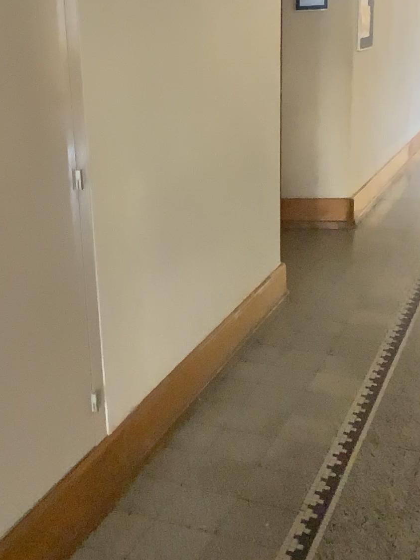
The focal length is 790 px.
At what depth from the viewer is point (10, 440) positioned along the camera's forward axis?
210cm

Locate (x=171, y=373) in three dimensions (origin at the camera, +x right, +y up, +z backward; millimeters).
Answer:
(-150, -356, -3076)

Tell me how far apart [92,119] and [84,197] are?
238 mm

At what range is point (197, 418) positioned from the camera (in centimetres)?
314

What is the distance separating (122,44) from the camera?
248 cm

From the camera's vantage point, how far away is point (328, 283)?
4592mm

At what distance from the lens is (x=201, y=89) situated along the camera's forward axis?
3.09 metres

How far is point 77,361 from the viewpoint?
240 cm

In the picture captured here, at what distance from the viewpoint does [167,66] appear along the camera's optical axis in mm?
2795

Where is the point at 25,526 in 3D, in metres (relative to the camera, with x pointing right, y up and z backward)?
(-0.50, -0.67, -2.19)

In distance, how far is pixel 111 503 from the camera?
2.59m

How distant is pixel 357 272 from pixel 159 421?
2.19 meters

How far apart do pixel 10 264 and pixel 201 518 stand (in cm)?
105

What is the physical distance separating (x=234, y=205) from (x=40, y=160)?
153 cm

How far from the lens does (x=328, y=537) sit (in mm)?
2448

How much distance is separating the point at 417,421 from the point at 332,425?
0.32 metres

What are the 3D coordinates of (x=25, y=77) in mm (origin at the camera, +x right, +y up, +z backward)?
(-473, 518, -1985)
